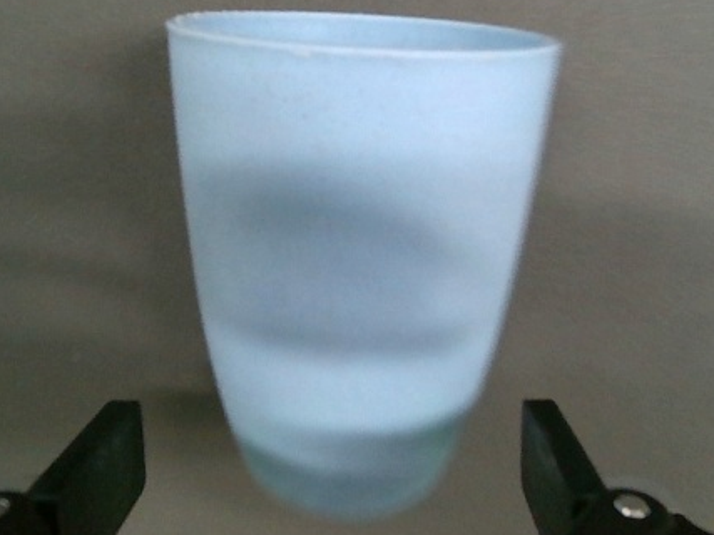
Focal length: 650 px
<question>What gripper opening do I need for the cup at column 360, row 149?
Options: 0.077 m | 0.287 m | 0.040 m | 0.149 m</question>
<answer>0.077 m</answer>
